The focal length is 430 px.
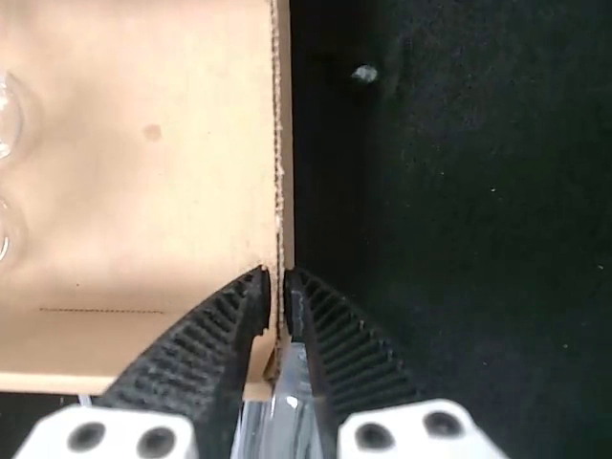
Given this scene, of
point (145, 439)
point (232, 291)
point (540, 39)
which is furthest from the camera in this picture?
point (540, 39)

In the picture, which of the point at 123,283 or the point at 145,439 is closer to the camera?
the point at 145,439

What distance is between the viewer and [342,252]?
158 millimetres

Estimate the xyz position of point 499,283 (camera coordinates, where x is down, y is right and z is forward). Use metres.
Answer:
(0.021, 0.070, 0.154)

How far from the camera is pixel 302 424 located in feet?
0.536

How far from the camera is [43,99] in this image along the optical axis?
0.161 metres

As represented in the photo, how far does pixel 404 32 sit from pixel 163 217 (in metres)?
0.106

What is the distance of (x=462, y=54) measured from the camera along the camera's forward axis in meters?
0.147

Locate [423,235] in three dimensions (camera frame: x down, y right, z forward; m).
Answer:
(0.004, 0.043, 0.154)

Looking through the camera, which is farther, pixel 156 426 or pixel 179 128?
pixel 179 128

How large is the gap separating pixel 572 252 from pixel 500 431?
0.071m

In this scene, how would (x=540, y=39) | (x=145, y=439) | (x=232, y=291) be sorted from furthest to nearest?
1. (x=540, y=39)
2. (x=232, y=291)
3. (x=145, y=439)

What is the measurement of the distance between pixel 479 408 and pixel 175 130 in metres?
0.152

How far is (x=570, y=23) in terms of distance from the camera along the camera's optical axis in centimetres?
14.3

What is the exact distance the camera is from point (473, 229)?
15.2 centimetres

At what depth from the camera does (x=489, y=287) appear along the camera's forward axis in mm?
154

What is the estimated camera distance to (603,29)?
142 mm

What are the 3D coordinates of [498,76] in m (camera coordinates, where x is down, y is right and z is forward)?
(-0.050, 0.066, 0.146)

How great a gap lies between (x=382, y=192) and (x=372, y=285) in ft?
0.111

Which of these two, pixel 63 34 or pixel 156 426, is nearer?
pixel 156 426

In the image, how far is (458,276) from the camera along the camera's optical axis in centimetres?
15.5

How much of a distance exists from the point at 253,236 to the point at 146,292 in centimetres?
4.7

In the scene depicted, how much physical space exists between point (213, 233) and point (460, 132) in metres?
0.094
